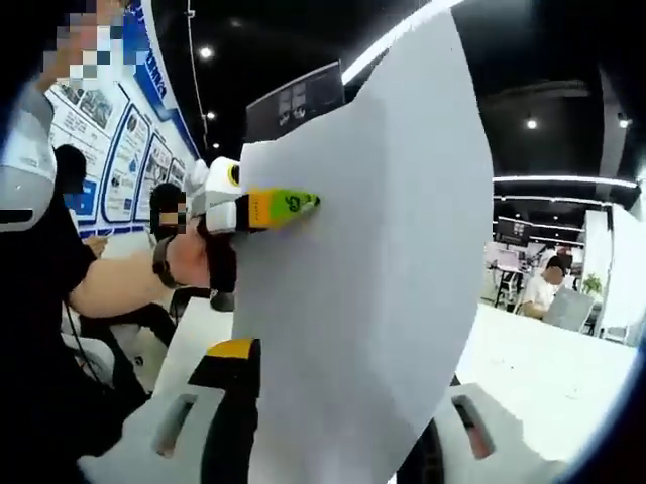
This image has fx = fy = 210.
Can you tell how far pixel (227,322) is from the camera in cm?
The depth is 39.9 cm.
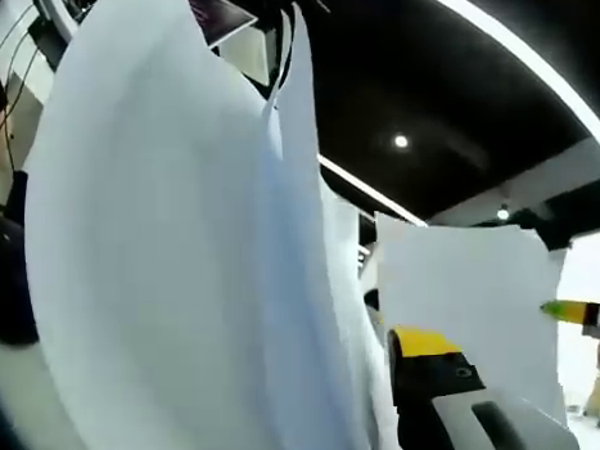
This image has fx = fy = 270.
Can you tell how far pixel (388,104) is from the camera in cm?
The depth is 268.3 cm.
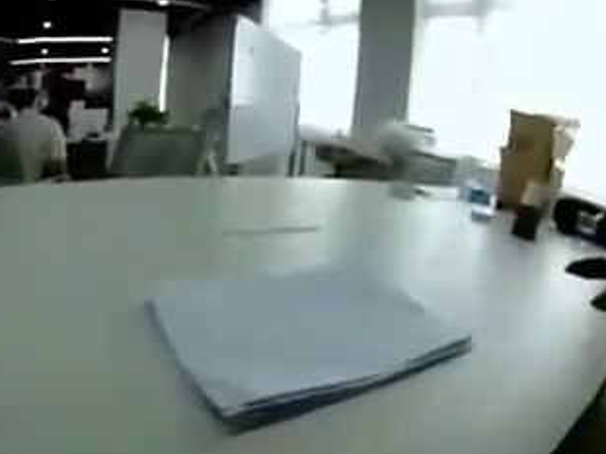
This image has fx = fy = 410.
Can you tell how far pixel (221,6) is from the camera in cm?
The depth is 537.1 cm.
